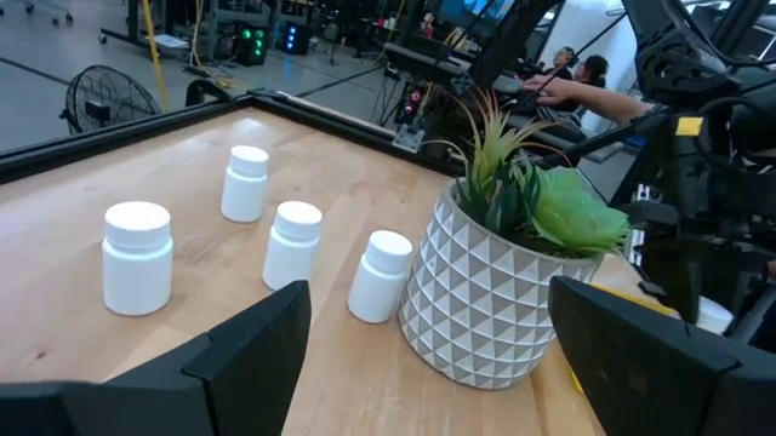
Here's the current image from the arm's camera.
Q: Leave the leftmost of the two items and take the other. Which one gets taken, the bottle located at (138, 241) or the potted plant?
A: The potted plant.
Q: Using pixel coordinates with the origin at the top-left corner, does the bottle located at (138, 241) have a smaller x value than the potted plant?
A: Yes.
